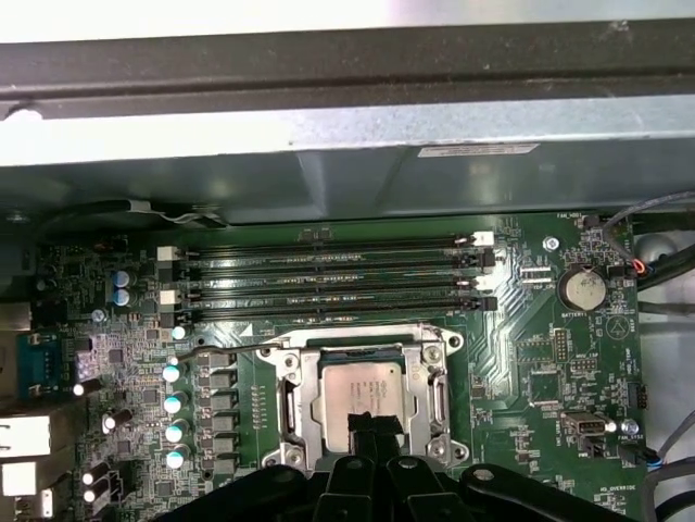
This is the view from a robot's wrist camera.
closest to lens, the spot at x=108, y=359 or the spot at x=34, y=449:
The spot at x=34, y=449
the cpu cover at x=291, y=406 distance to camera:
21.1cm
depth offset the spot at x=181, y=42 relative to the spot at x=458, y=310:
-15.2cm
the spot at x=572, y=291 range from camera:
21.4cm
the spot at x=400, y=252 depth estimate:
21.7cm
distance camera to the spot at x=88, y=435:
21.4cm
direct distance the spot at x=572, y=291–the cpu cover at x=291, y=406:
15.2cm
